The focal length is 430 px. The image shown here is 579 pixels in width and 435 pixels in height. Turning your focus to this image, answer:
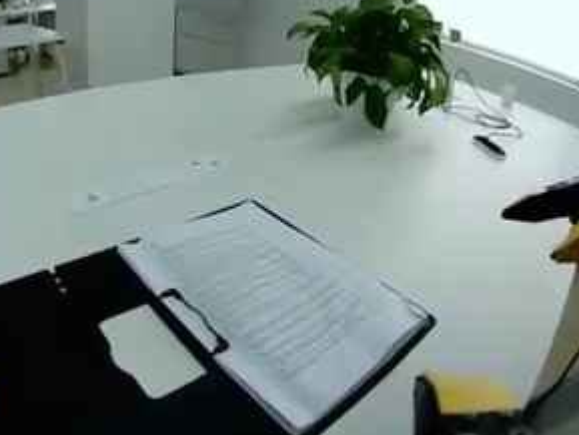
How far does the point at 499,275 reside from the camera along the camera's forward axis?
1.796ft

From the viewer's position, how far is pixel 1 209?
503 mm

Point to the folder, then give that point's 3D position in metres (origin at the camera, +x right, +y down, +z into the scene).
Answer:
[83, 403], at (-0.163, 0.159, 0.296)

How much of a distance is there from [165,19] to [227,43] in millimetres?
680

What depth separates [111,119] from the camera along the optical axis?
2.814ft

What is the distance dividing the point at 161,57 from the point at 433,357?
122.01 inches

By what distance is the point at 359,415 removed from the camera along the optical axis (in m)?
0.339

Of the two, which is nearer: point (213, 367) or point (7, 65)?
point (213, 367)

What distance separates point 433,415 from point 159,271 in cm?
39.6

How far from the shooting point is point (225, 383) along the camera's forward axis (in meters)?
0.346

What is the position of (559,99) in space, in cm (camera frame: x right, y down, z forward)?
(155.2, -60.9, 195.0)

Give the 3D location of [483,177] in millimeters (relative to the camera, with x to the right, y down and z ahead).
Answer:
(430, -80, 855)

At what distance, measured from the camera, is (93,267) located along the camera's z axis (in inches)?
17.48

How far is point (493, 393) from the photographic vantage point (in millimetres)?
90

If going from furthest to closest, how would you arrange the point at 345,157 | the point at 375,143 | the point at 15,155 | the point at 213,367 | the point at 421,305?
the point at 375,143, the point at 345,157, the point at 15,155, the point at 421,305, the point at 213,367

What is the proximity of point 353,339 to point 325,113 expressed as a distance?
31.03 inches

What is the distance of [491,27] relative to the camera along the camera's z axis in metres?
2.101

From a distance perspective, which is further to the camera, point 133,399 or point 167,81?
point 167,81
